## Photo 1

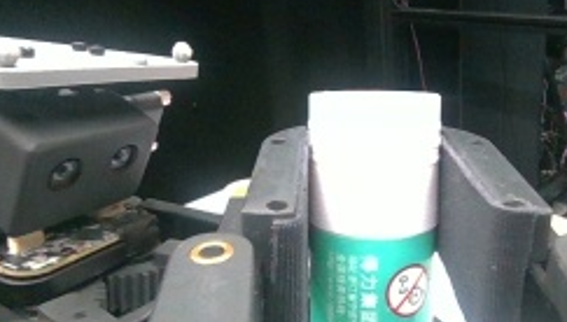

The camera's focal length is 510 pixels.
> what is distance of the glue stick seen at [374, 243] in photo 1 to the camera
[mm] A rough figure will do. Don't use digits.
ninety-two millimetres
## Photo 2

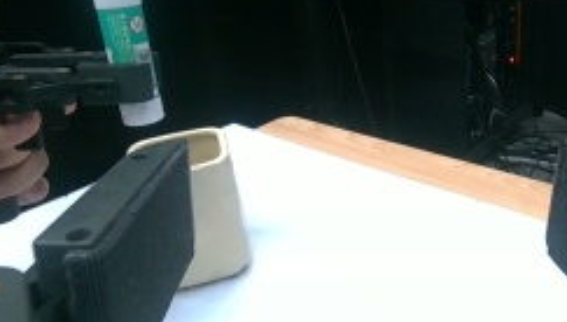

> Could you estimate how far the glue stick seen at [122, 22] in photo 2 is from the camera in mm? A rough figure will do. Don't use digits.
two hundred ninety-five millimetres
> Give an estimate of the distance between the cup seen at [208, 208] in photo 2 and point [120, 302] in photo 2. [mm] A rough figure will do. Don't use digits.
three hundred twenty-four millimetres
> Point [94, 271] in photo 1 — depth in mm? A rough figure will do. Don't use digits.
one hundred forty-four millimetres
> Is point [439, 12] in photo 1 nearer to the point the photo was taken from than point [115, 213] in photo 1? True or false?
false
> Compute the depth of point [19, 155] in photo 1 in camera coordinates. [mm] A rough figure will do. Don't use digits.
one hundred twenty-two millimetres
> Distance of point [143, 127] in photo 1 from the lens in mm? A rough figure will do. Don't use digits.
one hundred fifty millimetres
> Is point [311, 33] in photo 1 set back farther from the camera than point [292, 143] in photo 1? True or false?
true
